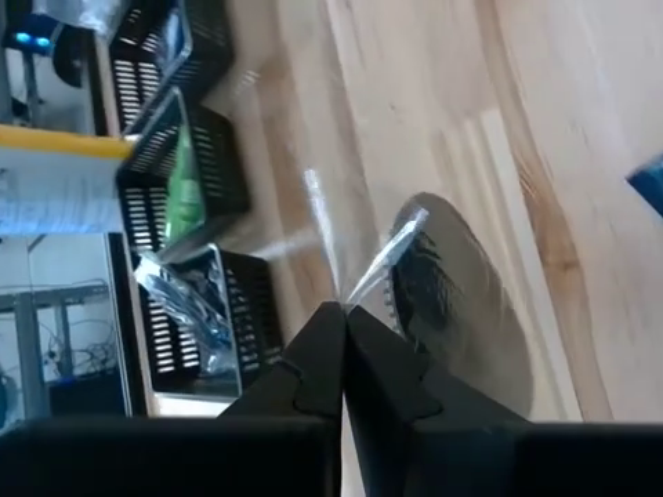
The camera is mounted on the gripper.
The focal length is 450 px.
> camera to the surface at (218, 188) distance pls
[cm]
34.5 centimetres
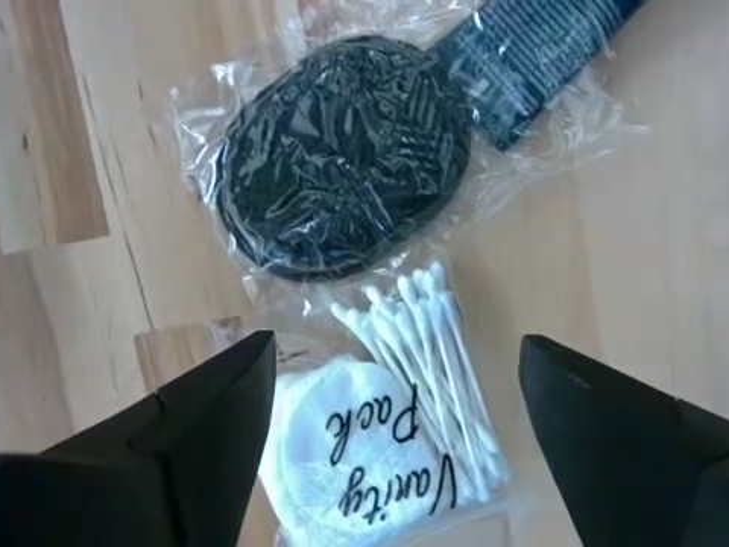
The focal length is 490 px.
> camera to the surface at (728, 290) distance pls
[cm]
18.6 centimetres
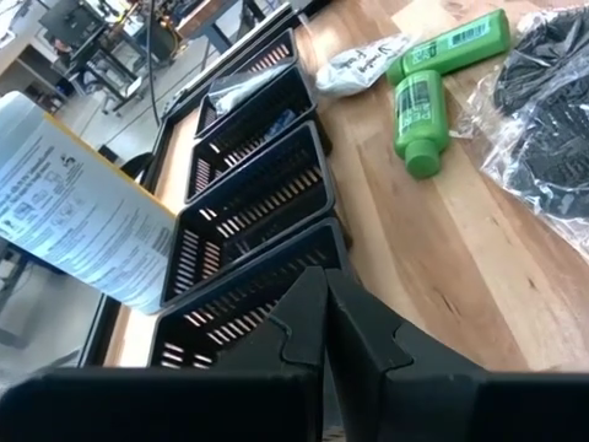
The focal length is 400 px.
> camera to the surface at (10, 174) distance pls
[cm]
29.3 centimetres
